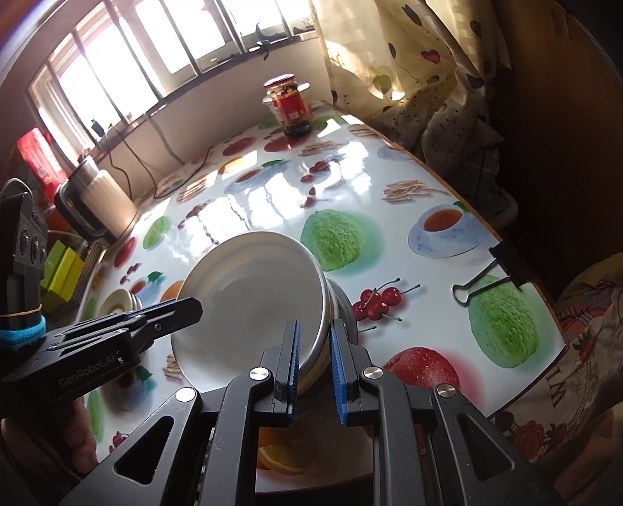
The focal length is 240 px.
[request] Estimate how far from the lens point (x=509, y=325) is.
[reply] 149 millimetres
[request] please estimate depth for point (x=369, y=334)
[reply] 193 millimetres
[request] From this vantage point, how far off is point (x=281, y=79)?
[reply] 353 millimetres
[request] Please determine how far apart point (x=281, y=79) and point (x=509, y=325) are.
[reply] 506 millimetres
